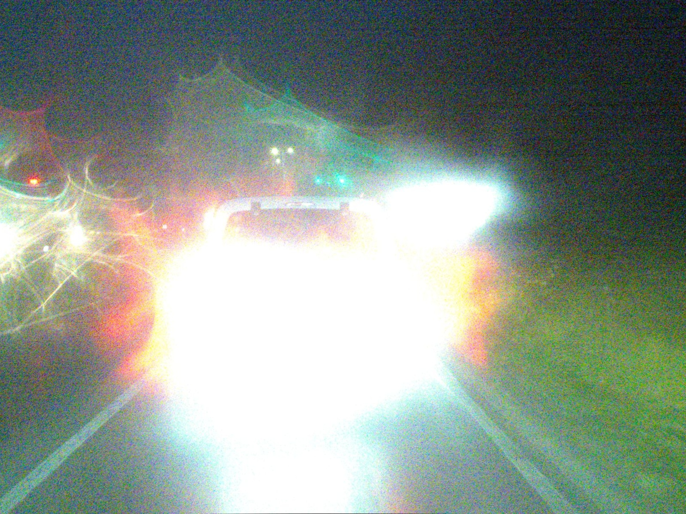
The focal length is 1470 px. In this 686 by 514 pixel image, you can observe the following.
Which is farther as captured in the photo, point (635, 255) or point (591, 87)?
point (591, 87)

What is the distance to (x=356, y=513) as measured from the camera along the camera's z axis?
11.2m

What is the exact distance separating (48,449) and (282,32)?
3.64m

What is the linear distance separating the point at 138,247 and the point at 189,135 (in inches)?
36.9

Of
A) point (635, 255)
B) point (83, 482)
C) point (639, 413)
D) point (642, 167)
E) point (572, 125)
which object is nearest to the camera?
point (83, 482)

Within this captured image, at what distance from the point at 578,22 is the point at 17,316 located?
68.9 ft

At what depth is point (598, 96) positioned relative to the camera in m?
33.7

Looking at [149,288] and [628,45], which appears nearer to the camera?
[149,288]

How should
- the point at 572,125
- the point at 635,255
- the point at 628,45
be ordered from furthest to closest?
the point at 628,45 → the point at 572,125 → the point at 635,255

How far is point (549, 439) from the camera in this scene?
10157 millimetres

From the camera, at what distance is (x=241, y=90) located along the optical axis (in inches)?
437

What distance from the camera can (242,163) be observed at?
443 inches

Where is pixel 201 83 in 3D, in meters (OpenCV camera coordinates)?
(-1.08, -1.32, 11.18)

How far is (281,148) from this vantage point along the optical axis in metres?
11.3

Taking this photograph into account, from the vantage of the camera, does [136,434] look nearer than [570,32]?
Yes

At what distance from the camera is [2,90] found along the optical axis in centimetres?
3040

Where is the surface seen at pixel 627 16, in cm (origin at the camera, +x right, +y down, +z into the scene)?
(741, -624, 3839)

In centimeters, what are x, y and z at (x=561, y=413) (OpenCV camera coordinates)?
(159, 113, 1072)

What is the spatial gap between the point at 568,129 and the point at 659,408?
23.3 m

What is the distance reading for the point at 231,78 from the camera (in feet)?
36.6

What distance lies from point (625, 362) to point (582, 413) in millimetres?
2799

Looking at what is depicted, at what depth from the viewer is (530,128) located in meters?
40.6

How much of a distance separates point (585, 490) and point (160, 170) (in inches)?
174
